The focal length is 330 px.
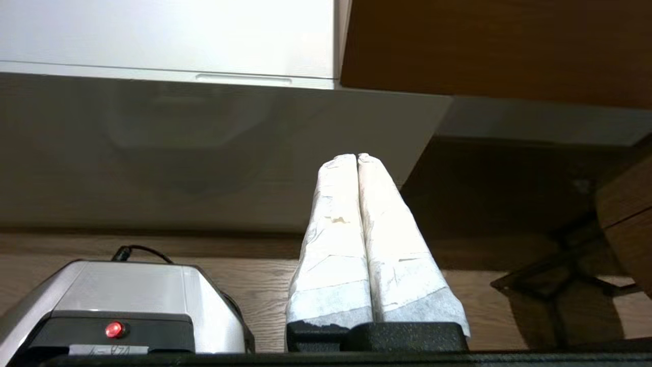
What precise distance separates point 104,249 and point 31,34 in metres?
0.632

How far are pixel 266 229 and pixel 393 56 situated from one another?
610 millimetres

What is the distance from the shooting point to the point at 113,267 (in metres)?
0.624

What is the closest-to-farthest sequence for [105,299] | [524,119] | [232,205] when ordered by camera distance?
[105,299] → [232,205] → [524,119]

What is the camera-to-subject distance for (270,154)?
0.562 meters

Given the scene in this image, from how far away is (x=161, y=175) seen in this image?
24.38 inches

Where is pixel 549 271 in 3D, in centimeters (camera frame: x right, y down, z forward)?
(65.5, 25.0, 96.1)

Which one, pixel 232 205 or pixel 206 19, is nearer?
pixel 206 19

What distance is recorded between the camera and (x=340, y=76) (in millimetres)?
418

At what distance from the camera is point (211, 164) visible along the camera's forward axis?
587 millimetres

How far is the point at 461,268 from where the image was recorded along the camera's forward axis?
0.923 meters

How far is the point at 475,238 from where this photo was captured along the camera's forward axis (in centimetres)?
97.0

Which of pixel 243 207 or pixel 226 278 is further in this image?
pixel 226 278

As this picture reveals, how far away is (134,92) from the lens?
16.95 inches

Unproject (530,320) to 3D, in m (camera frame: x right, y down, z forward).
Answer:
(0.545, 0.361, 0.875)

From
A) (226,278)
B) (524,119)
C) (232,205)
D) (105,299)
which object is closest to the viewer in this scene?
(105,299)

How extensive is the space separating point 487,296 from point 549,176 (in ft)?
1.656

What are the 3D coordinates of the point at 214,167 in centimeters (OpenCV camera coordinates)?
(-20.6, -3.3, 59.8)

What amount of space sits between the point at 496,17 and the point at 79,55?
0.503 metres

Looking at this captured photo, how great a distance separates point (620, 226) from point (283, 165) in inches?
22.91

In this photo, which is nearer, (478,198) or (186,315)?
(186,315)

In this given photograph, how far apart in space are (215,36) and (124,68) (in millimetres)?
126

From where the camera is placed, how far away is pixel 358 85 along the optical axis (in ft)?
1.402
